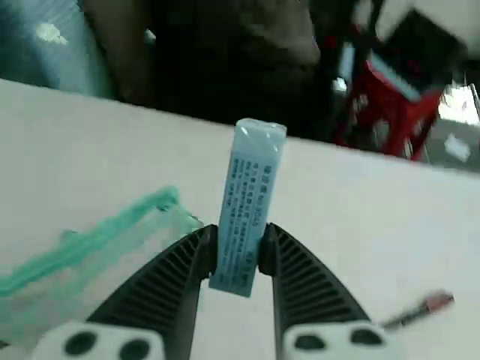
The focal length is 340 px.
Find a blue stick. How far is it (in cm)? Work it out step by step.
Pixel: (254, 180)
Edges: (224, 291), (263, 121)
Size in pixels = √((263 − 224)² + (291 − 121)²) = 174 px
True size ≈ 7.0 cm
Depth = focal length × true size ÷ size in pixels = 340 × 7.0 ÷ 174 = 13.7 cm
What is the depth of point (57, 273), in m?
0.38
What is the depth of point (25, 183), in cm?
45.7
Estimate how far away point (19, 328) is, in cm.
34.5
